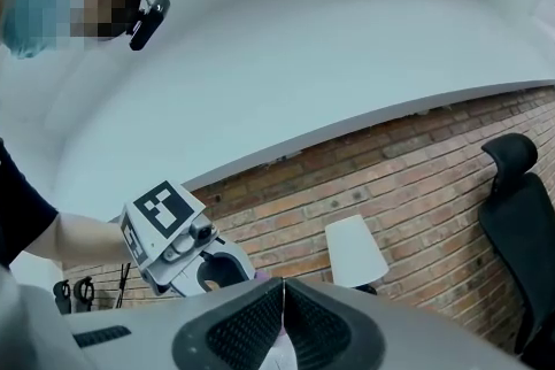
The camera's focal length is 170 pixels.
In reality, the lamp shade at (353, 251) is 0.129 m wide.
